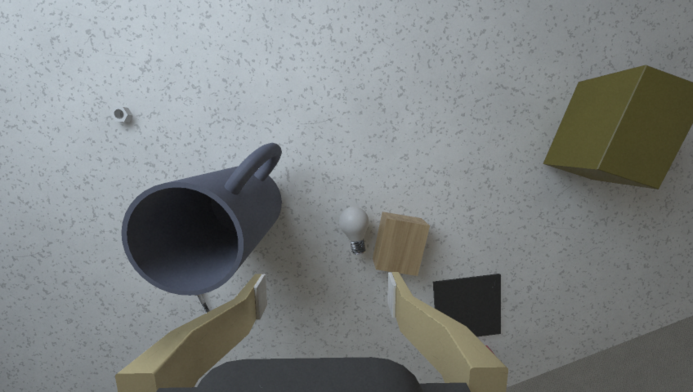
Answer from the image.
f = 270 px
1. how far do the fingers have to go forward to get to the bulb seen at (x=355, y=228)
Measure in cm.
Approximately 9.0 cm.
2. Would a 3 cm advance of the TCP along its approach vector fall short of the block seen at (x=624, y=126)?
Yes.
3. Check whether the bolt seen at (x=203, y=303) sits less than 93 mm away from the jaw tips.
No.
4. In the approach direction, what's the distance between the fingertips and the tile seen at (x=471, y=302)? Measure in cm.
Approximately 11.9 cm.
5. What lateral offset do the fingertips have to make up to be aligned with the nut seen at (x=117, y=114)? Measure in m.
Left 0.193 m.
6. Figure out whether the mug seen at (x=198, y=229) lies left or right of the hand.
Left.
